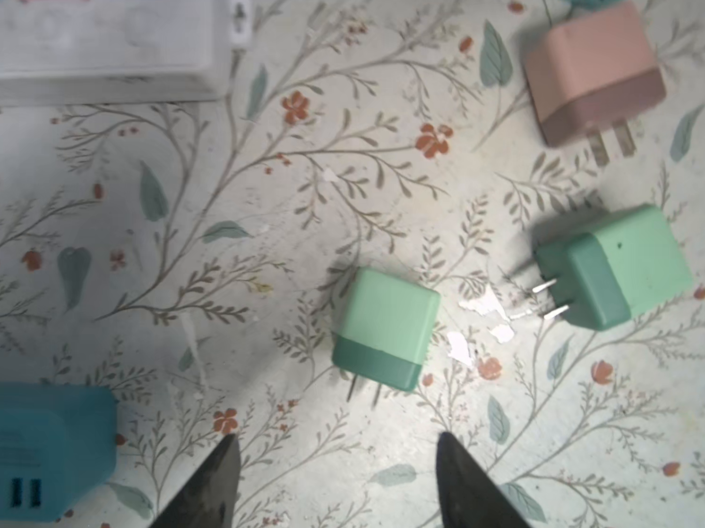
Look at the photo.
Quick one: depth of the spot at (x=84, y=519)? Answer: Approximately 168 millimeters.
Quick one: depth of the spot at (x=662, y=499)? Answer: Approximately 169 millimeters.
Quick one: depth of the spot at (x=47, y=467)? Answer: Approximately 138 millimeters.
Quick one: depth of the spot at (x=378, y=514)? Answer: Approximately 168 millimeters.
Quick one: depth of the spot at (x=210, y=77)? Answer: Approximately 149 millimeters.
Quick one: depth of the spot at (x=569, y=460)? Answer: Approximately 169 millimeters.
